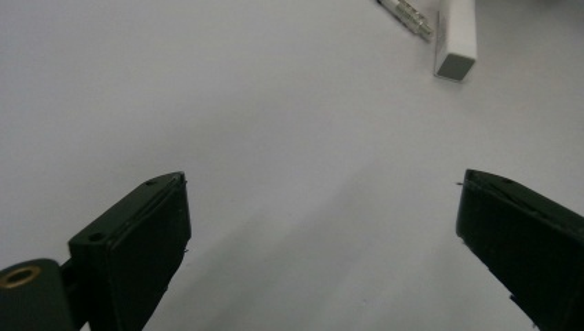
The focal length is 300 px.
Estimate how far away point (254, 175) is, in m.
0.15
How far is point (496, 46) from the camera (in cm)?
22.5
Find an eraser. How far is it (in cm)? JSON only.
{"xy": [456, 21], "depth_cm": 20.1}
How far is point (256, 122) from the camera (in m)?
0.17
